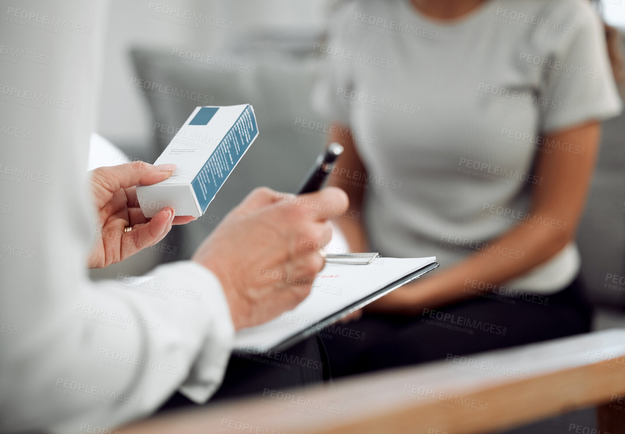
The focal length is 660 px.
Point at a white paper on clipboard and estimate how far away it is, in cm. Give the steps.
Pixel: (333, 300)
Endpoints: (234, 350), (432, 256)
Size in pixels = √((432 - 234)² + (350 - 256)²) = 219 px
Real size ≈ 16.9 cm
Depth = focal length · real size / size in pixels = 660 · 16.9 / 219 = 50.9 cm
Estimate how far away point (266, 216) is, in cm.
53.4
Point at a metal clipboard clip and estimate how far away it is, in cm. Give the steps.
Pixel: (352, 258)
Endpoints: (325, 259), (379, 256)
Size in pixels = √((379 - 325)² + (259 - 256)²) = 54 px
Real size ≈ 4.6 cm
Depth = focal length · real size / size in pixels = 660 · 4.6 / 54 = 56.2 cm
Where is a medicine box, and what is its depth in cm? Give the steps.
Pixel: (201, 159)
Endpoints: (150, 216), (248, 104)
Size in pixels = √((248 - 150)² + (216 - 104)²) = 149 px
Real size ≈ 11.0 cm
Depth = focal length · real size / size in pixels = 660 · 11.0 / 149 = 48.7 cm
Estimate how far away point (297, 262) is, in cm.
52.8
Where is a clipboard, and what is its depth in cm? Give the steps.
Pixel: (328, 318)
Endpoints: (235, 352), (433, 258)
Size in pixels = √((433 - 235)² + (352 - 258)²) = 219 px
Real size ≈ 16.4 cm
Depth = focal length · real size / size in pixels = 660 · 16.4 / 219 = 49.4 cm
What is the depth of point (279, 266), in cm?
52.1
